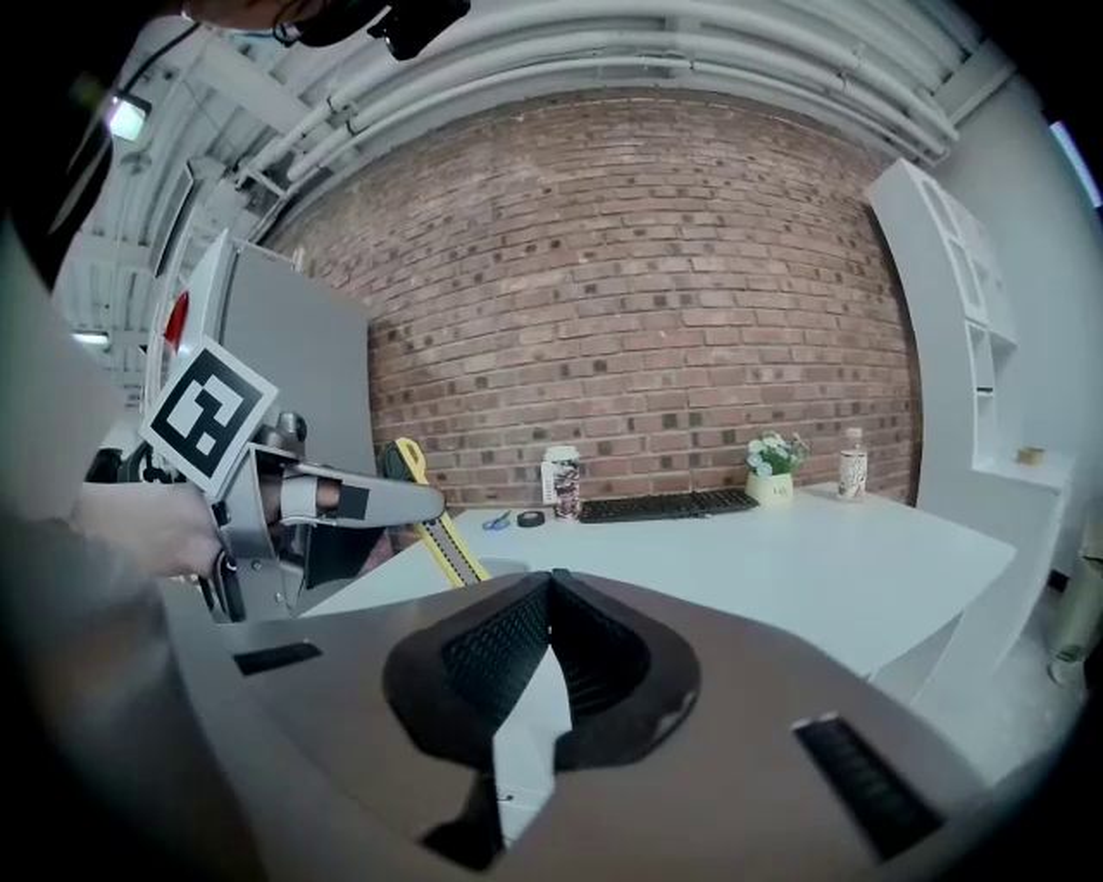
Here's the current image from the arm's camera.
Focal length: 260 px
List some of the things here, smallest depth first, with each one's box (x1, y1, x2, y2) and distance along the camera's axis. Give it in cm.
1. white flower pot: [746, 472, 795, 506]; 51.6 cm
2. black keyboard: [579, 489, 758, 524]; 57.6 cm
3. patterned bottle: [541, 446, 579, 520]; 61.2 cm

